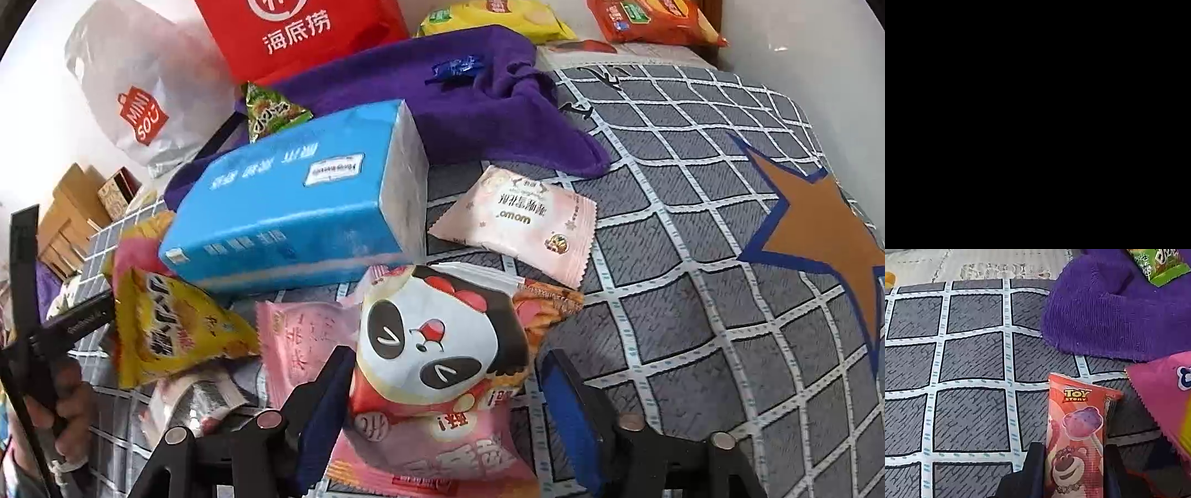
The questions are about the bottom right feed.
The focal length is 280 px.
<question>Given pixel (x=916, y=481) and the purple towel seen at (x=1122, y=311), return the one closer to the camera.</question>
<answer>It looks like pixel (x=916, y=481) is nearer.</answer>
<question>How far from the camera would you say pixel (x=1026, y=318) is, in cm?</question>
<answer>18 cm or so.</answer>
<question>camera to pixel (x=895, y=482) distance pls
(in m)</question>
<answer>About 0.11 m from the camera.</answer>
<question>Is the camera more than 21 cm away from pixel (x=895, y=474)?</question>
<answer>no</answer>
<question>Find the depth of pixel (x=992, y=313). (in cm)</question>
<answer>Somewhere near 18 cm.</answer>
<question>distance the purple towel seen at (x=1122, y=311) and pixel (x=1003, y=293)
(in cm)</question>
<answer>About 9 cm apart.</answer>
